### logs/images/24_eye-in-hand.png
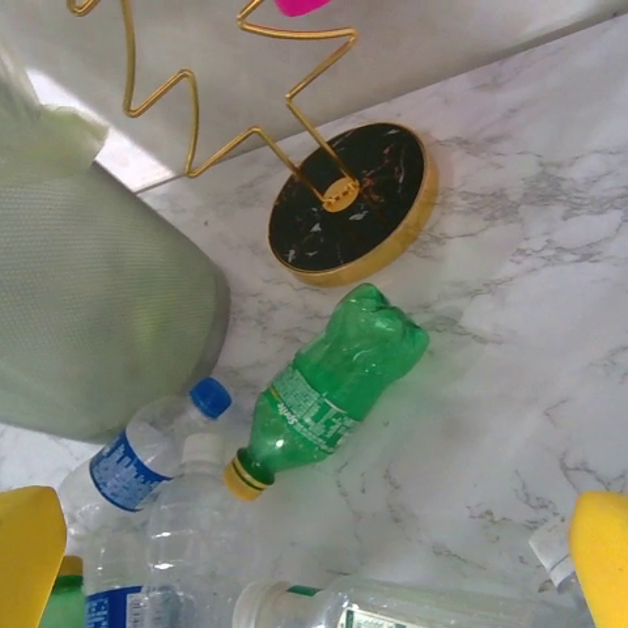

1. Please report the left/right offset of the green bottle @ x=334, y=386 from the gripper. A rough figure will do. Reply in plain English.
Taken left-right from the claw, the green bottle @ x=334, y=386 is located 1 cm right.
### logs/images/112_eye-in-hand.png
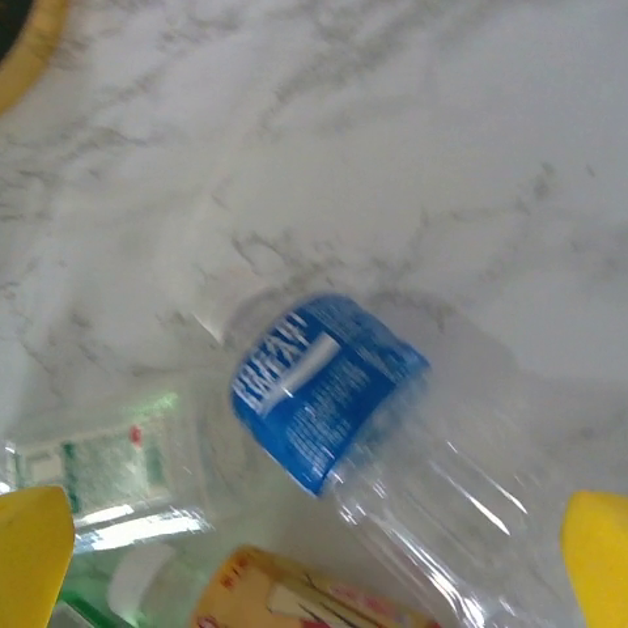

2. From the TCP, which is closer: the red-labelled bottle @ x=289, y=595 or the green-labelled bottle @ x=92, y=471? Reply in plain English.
From the fingertips, the nearer of the red-labelled bottle @ x=289, y=595 and the green-labelled bottle @ x=92, y=471 is the red-labelled bottle.
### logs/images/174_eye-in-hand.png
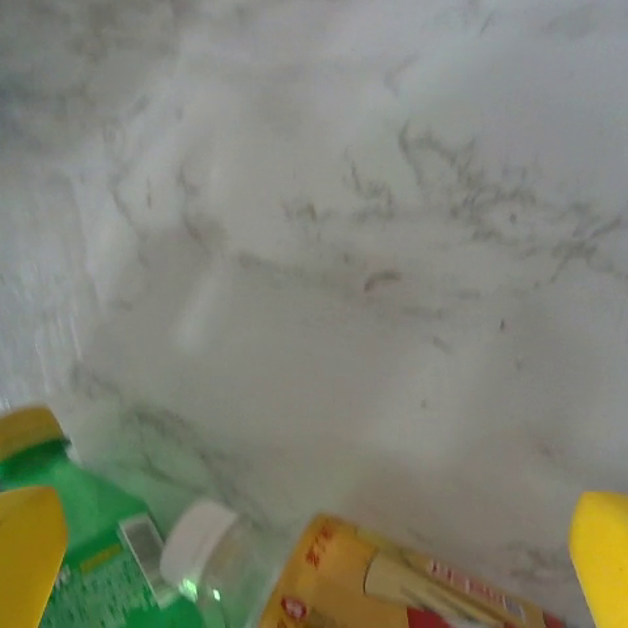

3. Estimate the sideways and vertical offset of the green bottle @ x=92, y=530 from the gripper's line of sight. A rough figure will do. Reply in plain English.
Before approaching the green bottle @ x=92, y=530, the arm must first move 8 cm left and 7 cm down.
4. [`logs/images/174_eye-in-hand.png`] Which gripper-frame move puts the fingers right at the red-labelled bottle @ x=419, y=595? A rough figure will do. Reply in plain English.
In the tool frame, the red-labelled bottle @ x=419, y=595 is offset from the fingertips by 3 cm right, 6 cm down and 3 cm forward.
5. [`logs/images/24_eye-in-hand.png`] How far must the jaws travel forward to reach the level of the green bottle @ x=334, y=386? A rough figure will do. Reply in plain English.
Along the gripper's pointing direction, the green bottle @ x=334, y=386 lies ahead of the fingertips by 19 cm.
